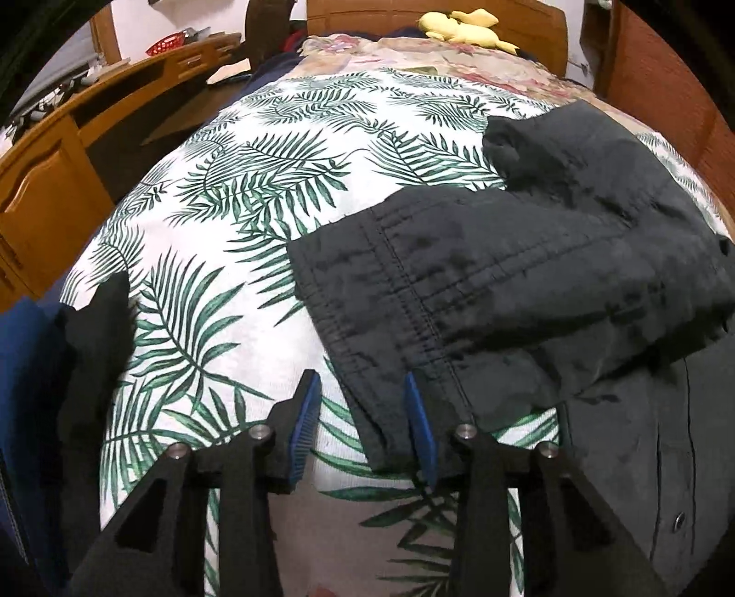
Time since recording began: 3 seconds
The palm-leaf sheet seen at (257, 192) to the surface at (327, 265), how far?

4.3 in

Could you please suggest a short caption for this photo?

Gripper over dark clothing on a bed

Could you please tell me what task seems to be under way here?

Handling or folding a garment

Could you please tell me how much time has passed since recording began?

It has been 3 seconds since recording began.

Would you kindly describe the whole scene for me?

A two-jawed black gripper with blue pads reaches over a bed covered in white fabric with green palm leaves. A dark grey garment lies on the bed, with a sleeve stretched out toward the gripper. Wooden furniture stands on the left, and a yellow plush-like object rests near the headboard.

